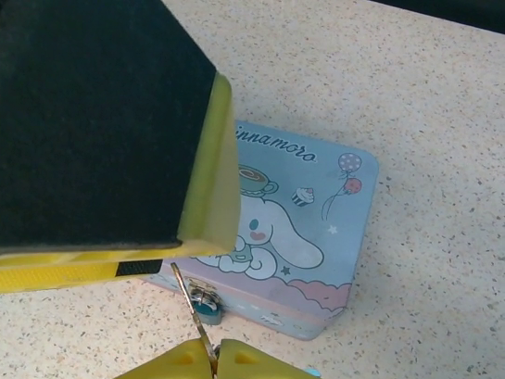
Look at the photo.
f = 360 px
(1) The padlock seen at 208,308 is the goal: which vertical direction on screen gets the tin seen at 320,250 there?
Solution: Down
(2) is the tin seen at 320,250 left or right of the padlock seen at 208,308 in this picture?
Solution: Right
